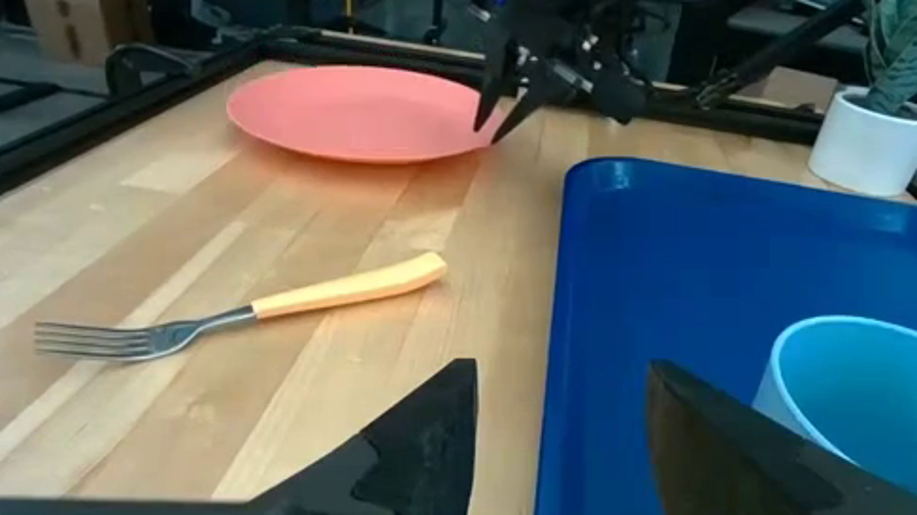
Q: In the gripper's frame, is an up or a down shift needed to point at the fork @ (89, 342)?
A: down
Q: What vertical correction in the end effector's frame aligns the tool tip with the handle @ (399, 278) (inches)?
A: 2.5 inches down
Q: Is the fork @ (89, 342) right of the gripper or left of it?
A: left
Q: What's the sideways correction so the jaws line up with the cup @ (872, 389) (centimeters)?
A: 11.3 centimeters to the right
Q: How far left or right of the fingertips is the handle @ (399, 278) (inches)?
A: 2.8 inches to the left
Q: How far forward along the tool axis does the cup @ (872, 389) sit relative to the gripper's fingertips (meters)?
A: approx. 0.082 meters
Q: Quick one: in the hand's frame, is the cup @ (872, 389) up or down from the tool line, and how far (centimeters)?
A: 4.7 centimeters down
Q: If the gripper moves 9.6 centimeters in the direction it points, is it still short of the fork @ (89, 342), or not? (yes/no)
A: yes
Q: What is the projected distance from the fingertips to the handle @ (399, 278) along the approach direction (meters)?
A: approx. 0.236 meters
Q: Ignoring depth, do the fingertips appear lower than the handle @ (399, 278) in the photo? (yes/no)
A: yes
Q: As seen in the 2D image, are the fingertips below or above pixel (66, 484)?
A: above
